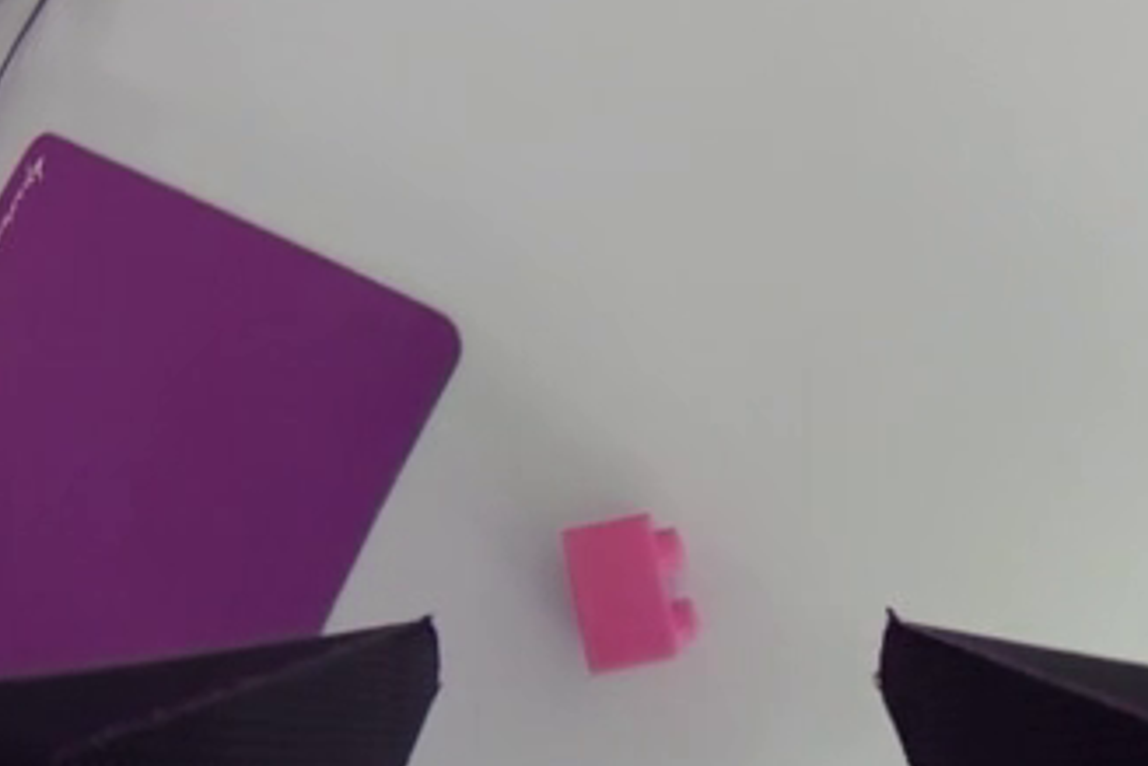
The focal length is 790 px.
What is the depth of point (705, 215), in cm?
21.5
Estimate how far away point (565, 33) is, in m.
0.235
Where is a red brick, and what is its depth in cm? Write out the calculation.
Position in the image: (624, 592)
Edges: (617, 520), (642, 664)
Span in the image = sqrt((642 - 617)**2 + (664 - 520)**2) = 146 px
Physical span ~ 3.2 cm
Distance = focal length * physical span / span in the image = 790 * 3.2 / 146 = 17.3 cm
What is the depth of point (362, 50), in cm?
24.3
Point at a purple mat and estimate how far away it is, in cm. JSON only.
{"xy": [145, 421], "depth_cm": 21.8}
